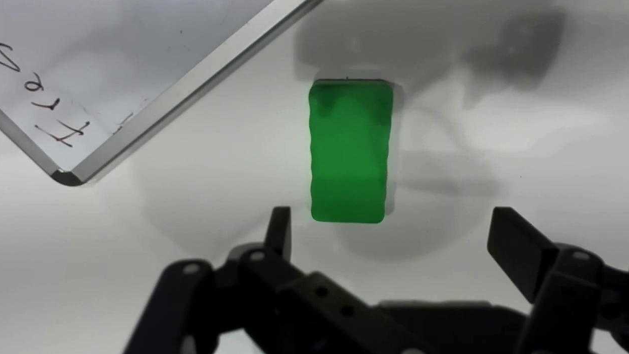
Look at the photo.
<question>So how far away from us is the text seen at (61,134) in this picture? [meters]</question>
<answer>Approx. 0.285 metres.</answer>
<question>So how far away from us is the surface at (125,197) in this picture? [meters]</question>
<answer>Approx. 0.314 metres.</answer>
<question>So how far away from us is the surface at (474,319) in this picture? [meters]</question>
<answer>Approx. 0.090 metres.</answer>
